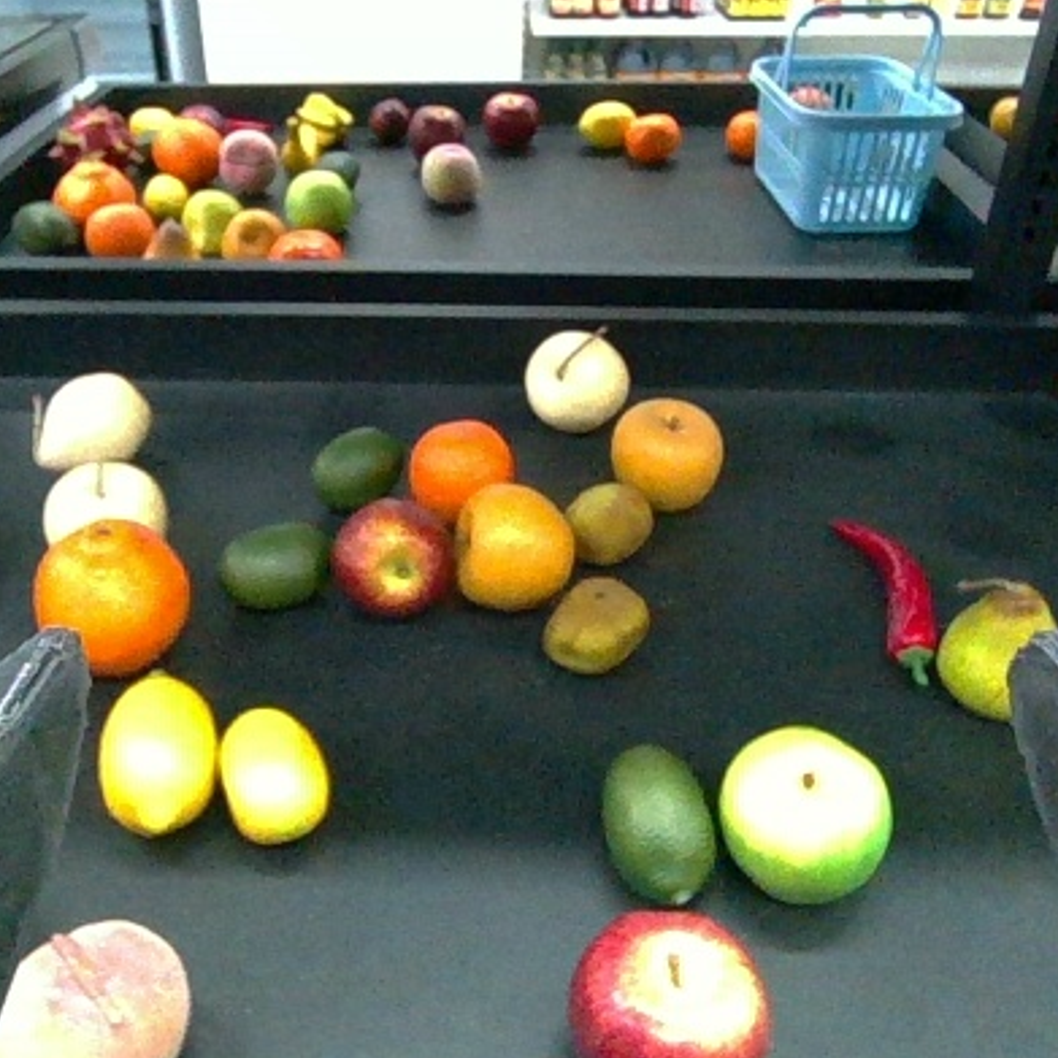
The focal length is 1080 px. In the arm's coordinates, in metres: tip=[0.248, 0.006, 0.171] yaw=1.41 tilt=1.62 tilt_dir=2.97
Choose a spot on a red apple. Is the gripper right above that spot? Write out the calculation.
Red apple: at (669, 994)
Going straight down, the gripper lands: below the image
Gap right in the image ≈ 0.075 m
Gap up in the image ≈ 0.221 m
Image right, in the arm's axes = (cos(yaw), sin(yaw)) = (cos(1.41), sin(1.41)) = (0.160, 0.987)
Image up, in the arm's axes = (-sin(yaw), cos(yaw)) = (-0.987, 0.160)
Move = gap right × image right + gap up × image up = 0.075 × (0.160, 0.987) + 0.221 × (-0.987, 0.160) = (-0.206, 0.109) m
Target = tip + move = (0.248, 0.006) + (-0.206, 0.109) = (0.042, 0.115) m
Length of the move = √((-0.206)² + 0.109²) = 0.233 m
Lined up (within 0.02 m)? 0.233 ≥ 0.02, so no
